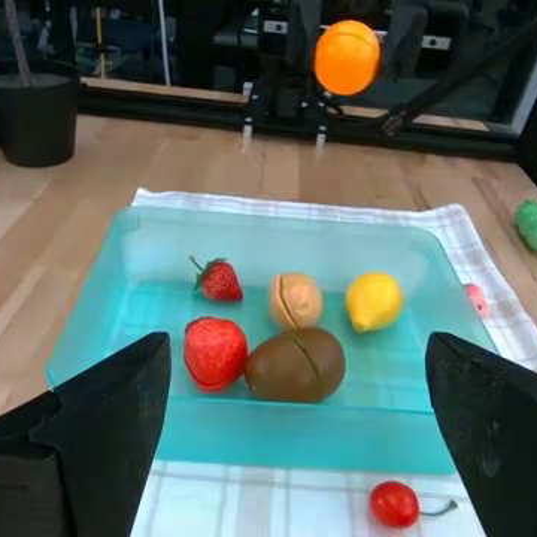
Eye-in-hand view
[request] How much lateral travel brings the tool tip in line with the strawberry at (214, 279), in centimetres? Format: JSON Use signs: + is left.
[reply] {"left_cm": 3.9}
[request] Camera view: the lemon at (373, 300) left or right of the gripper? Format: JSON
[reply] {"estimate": "right"}
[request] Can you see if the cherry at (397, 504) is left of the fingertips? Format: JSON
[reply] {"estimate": false}
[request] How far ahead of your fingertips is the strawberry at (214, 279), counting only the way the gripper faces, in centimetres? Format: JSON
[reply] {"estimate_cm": 26.7}
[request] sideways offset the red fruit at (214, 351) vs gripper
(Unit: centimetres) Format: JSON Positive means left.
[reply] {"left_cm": 3.3}
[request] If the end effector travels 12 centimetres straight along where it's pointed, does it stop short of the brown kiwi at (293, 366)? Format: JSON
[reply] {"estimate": true}
